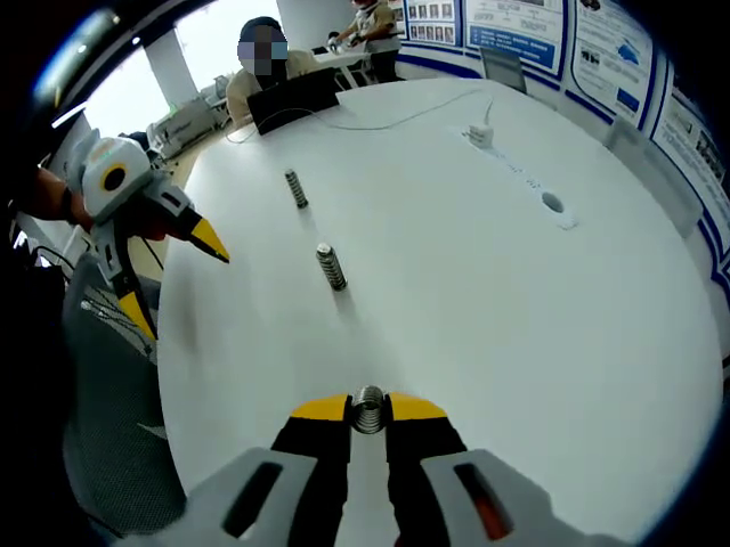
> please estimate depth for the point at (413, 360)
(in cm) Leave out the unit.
19.2
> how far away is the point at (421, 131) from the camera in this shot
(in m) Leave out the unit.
0.382
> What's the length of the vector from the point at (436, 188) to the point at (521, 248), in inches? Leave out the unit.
5.3
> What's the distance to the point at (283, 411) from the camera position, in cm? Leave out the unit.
17.9
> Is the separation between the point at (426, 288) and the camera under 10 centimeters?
No.
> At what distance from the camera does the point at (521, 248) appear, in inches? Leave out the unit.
9.2
